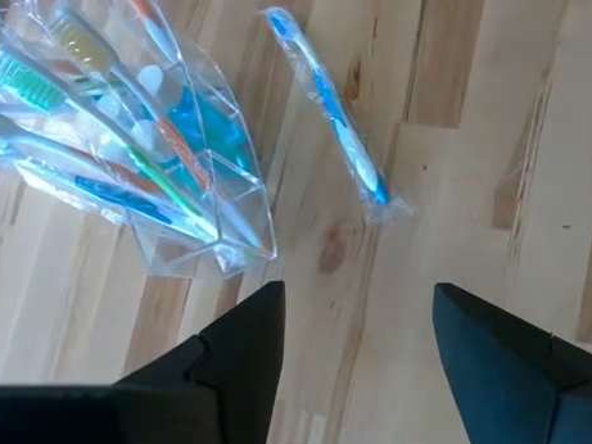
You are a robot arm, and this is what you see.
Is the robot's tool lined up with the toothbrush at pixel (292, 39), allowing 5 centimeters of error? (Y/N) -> N
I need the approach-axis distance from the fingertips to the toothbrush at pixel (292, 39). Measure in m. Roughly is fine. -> 0.27 meters
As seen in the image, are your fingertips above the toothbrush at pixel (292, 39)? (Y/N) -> N
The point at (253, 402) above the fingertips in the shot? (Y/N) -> N
